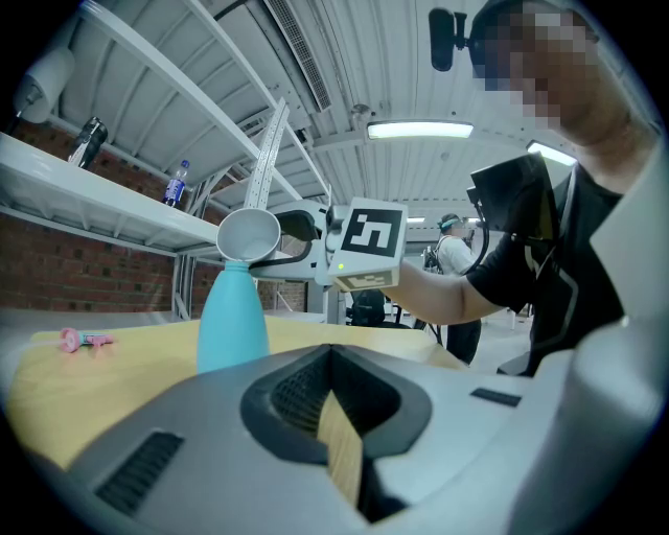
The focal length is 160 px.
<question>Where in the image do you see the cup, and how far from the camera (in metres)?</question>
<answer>(248, 232), 0.20 m</answer>
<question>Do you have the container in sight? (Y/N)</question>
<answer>Y.</answer>
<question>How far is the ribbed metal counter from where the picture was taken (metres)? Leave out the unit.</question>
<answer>No ribbed metal counter in view.</answer>
